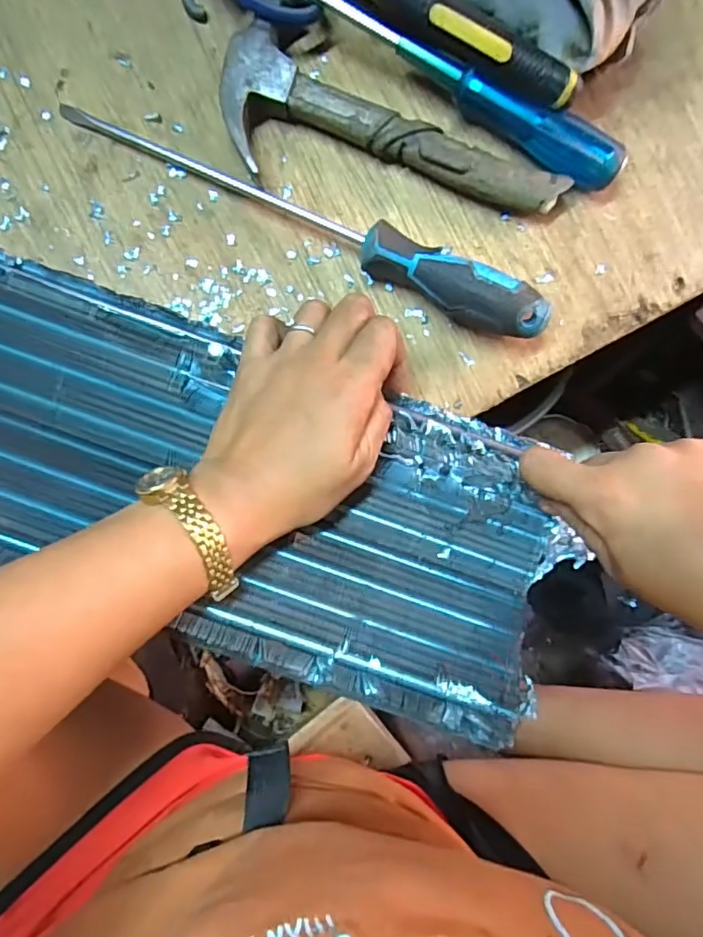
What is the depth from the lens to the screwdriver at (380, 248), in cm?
31.4
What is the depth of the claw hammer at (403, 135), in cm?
32.0
